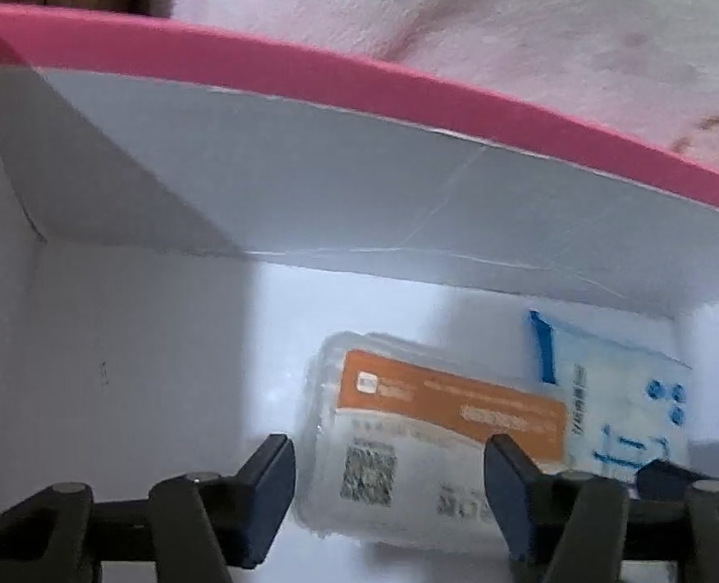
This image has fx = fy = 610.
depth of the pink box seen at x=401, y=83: 12.0 centimeters
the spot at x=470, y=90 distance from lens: 12.2 centimeters
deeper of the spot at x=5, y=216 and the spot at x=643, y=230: the spot at x=643, y=230
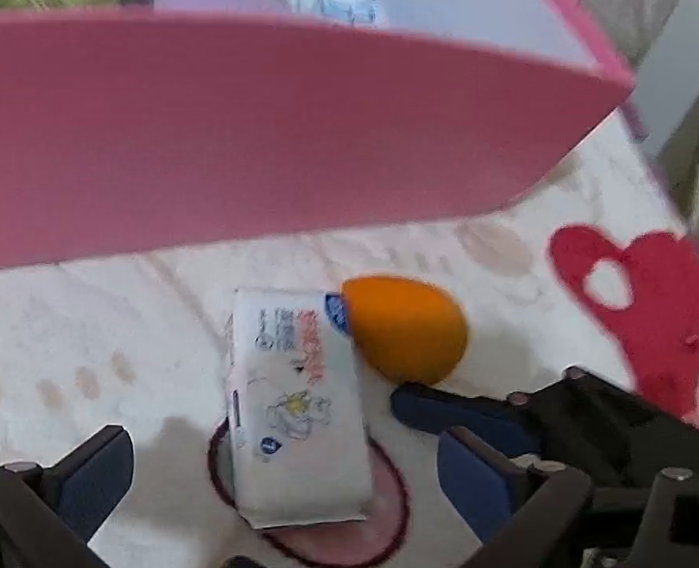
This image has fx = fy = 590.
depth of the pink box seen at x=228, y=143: 17.4 centimeters
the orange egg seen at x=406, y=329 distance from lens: 22.1 centimeters
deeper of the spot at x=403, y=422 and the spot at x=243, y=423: the spot at x=403, y=422
